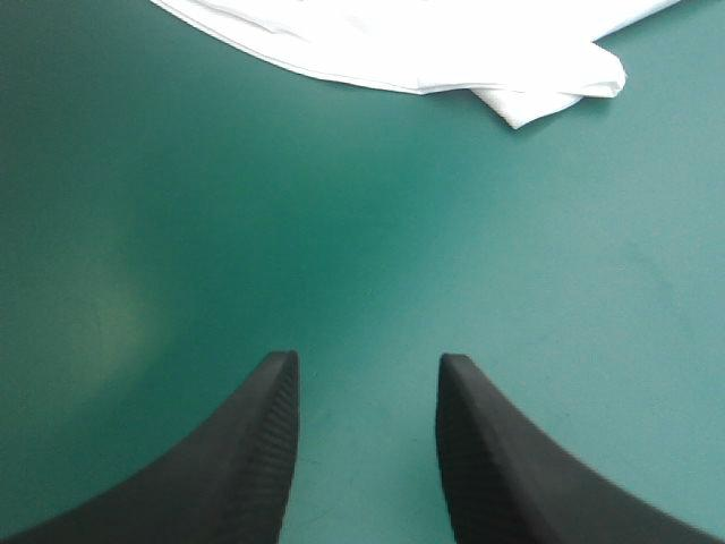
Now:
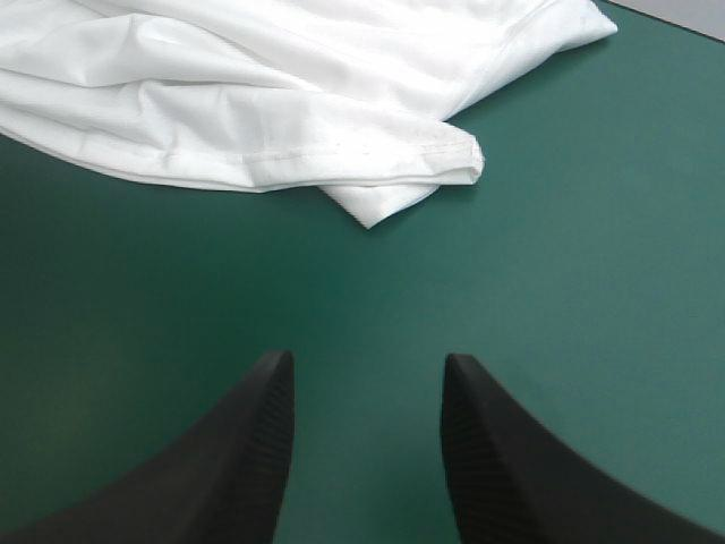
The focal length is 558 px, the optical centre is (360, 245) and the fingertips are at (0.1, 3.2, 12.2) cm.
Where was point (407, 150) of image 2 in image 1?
[557, 65]
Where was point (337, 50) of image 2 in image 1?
out of view
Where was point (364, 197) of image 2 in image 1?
[513, 101]
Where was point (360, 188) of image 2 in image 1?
[510, 93]
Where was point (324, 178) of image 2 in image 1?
[479, 82]
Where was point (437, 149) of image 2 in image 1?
[585, 65]
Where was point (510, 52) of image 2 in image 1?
out of view
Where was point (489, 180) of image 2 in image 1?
[629, 93]
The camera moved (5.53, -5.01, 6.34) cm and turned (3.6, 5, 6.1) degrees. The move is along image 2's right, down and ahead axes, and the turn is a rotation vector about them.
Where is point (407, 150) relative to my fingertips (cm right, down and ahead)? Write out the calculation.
In image 1: (557, 65)
Lens distortion: small
Corrected for the turn = (557, 65) rotated by (-3.6, -5, -6.1) degrees = (483, 90)
Disparity in x = 483 − 407 = 76 px
Pixels from centre = 483 − 360 = 123 px
Depth = (focal length × move right − pixels from centre × move ahead) / disparity = (558 × 5.53 − 123 × 6.34) / 76 = (3085.74 − 779.82) / 76 = 2305.92 / 76 = 30.3 cm
Right of the camera = (x − centre x) × depth / focal length = (407 − 360) × 30.3 / 558 = 2.6 cm
Down from the camera = (y − centre y) × depth / focal length = (150 − 245) × 30.3 / 558 = -5.2 cm
From the fingertips = (right, down, depth) − fingertips = (2.6, -5.2, 30.3) − (0.1, 3.2, 12.2) = (2.5, -8.4, 18.1) cm
Between the fingers? no
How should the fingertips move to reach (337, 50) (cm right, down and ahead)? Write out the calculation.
In image 1: out of view, so can't triangulate
Depth by eye ≈ 33.6 cm
Right of the camera = (x − centre x) × depth / focal length = (337 − 360) × 33.6 / 558 = -1.4 cm
Down from the camera = (y − centre y) × depth / focal length = (50 − 245) × 33.6 / 558 = -11.7 cm
From the fingertips = (right, down, depth) − fingertips = (-1.4, -11.7, 33.6) − (0.1, 3.2, 12.2) = (-1.5, -14.9, 21.4) cm
Between the fingers? no
